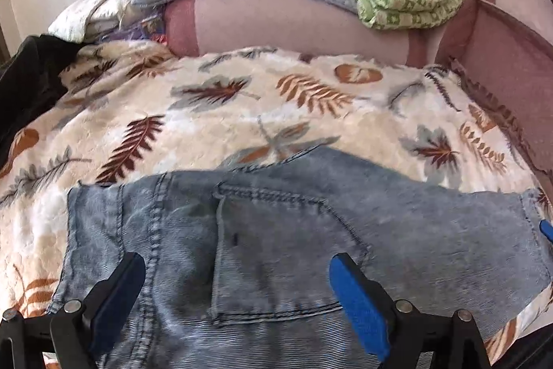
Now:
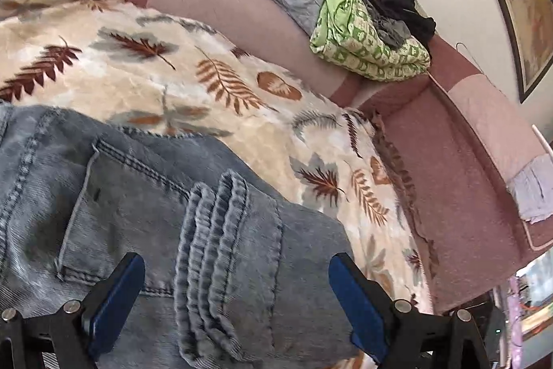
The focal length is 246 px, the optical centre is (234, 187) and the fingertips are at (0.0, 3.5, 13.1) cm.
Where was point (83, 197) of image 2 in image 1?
[223, 247]
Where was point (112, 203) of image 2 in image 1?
[252, 243]
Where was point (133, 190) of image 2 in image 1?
[268, 222]
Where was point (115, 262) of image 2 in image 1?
[269, 296]
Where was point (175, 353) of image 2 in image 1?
[342, 366]
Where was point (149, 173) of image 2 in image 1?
[280, 197]
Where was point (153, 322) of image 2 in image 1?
[315, 342]
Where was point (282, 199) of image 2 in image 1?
[410, 181]
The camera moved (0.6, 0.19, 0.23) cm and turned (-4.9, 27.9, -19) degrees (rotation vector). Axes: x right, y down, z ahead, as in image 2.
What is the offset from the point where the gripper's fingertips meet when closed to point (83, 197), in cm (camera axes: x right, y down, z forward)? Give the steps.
Match in image 1: (223, 247)
Lens distortion: too large to triangulate
Depth by eye ≈ 14.0 cm
Right of the camera ≈ -10.0 cm
Down from the camera ≈ 0.7 cm
Offset = (right, down, depth) - fingertips = (-10.0, 0.7, 14.0) - (0.0, 3.5, 13.1) = (-10.0, -2.8, 0.9) cm
Between the fingers? no
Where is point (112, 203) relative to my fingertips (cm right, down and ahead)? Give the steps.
Match in image 1: (252, 243)
Lens distortion: too large to triangulate
Depth by eye ≈ 15.8 cm
Right of the camera ≈ -8.6 cm
Down from the camera ≈ 1.1 cm
Offset = (right, down, depth) - fingertips = (-8.6, 1.1, 15.8) - (0.0, 3.5, 13.1) = (-8.6, -2.4, 2.7) cm
Between the fingers? no
